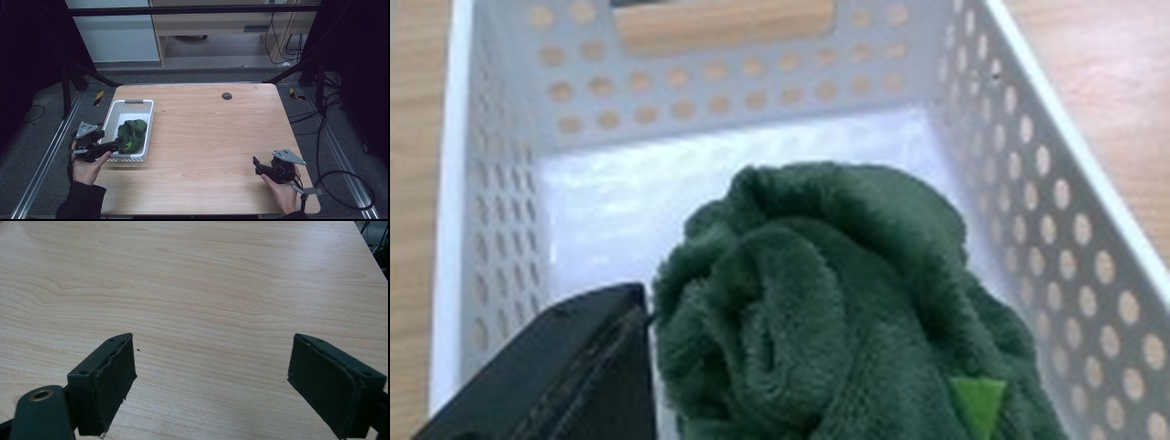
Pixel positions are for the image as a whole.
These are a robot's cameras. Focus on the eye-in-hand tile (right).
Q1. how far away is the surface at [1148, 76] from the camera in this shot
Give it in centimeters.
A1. Roughly 37.2 cm.

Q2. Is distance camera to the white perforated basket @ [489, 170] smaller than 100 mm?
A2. No.

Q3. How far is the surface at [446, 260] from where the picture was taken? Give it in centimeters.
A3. Roughly 20.8 cm.

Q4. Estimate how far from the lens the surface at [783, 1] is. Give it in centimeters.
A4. Roughly 41.5 cm.

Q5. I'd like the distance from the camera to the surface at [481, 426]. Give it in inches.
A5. Roughly 2.8 in.

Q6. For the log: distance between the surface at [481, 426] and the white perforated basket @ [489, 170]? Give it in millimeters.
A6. Roughly 200 mm.

